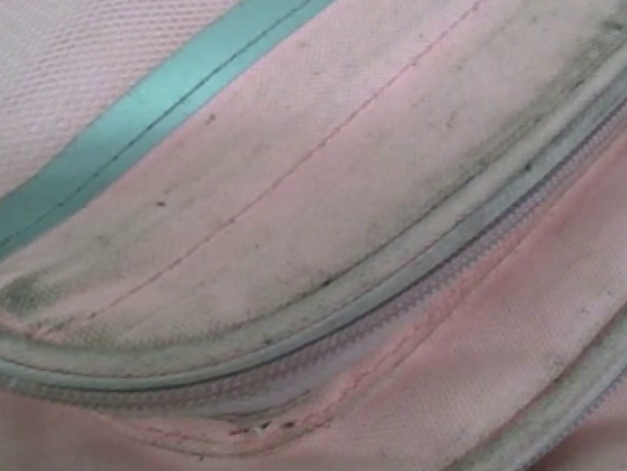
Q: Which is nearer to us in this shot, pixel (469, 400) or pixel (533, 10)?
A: pixel (469, 400)
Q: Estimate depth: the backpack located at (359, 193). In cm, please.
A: 12.5
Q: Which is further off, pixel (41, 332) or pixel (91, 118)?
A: pixel (91, 118)
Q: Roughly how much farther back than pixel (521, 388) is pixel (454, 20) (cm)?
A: 2.5
